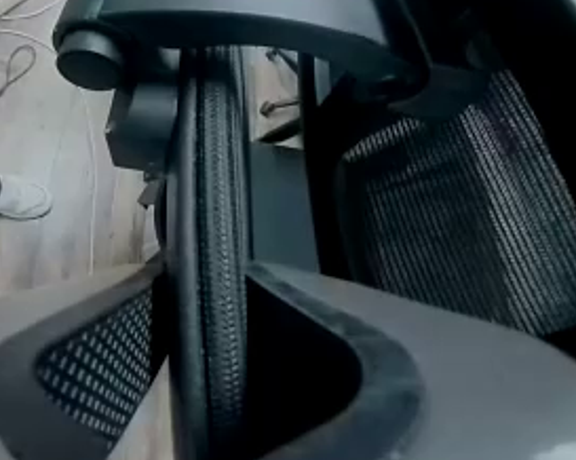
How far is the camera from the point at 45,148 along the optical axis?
2.316ft

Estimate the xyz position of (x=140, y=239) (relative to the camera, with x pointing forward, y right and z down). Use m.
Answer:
(0.893, -0.425, 0.046)

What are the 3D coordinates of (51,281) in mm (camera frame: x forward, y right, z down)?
(709, -584, 174)

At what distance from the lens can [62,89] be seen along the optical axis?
737 millimetres

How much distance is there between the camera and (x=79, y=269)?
761 millimetres

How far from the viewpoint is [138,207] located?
2.937ft

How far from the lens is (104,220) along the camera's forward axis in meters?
0.82

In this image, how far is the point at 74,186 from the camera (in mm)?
764

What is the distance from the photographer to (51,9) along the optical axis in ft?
2.28

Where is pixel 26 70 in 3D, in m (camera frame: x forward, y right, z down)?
(0.655, -0.772, -0.424)

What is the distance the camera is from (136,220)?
0.89 meters

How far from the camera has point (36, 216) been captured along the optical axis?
2.241 feet
